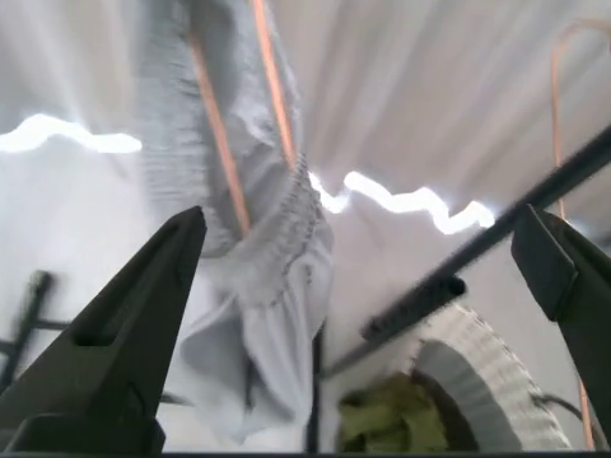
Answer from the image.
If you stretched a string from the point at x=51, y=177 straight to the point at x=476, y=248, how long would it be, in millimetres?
1187 millimetres
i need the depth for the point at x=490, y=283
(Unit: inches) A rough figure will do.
54 inches
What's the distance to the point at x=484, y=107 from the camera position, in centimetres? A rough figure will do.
101 centimetres
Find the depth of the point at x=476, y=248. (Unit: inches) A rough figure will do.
17 inches
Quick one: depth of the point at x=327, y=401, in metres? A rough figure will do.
1.08 metres
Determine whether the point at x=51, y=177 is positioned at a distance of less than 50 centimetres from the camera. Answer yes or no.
no
